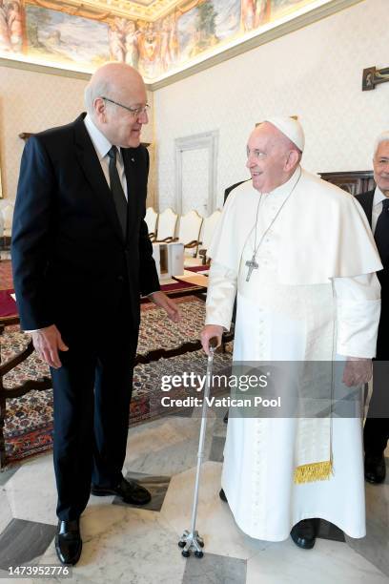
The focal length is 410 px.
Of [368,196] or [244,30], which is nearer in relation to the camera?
[368,196]

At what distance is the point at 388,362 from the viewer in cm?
239

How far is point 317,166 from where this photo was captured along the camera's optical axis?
22.0 feet

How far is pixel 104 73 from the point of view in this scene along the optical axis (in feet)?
5.18

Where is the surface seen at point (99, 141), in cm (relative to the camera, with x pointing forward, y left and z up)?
(170, 39, 62)

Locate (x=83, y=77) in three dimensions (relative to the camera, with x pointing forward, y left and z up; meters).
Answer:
(9.98, 2.72, 5.24)

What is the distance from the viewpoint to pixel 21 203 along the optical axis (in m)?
1.54

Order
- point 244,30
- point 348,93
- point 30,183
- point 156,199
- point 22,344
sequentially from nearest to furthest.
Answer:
point 30,183 → point 22,344 → point 348,93 → point 244,30 → point 156,199

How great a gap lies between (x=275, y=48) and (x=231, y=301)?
6.88 m

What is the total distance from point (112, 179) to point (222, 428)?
6.65 ft

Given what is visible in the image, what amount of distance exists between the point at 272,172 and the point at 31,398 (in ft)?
9.13

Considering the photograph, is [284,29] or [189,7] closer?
[284,29]

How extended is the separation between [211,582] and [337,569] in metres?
0.58

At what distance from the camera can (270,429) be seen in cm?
183

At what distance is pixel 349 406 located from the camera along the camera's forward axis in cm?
192

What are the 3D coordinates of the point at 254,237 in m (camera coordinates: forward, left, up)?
(1.87, -0.27, 0.25)

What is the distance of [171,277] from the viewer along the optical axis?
3426 millimetres

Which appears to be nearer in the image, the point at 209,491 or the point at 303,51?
the point at 209,491

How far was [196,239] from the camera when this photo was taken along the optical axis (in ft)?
27.7

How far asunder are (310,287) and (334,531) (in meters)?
1.27

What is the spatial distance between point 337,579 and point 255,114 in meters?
7.64

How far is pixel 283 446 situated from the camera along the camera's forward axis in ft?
5.96

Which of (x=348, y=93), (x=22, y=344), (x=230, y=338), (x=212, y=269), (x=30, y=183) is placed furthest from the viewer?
(x=348, y=93)
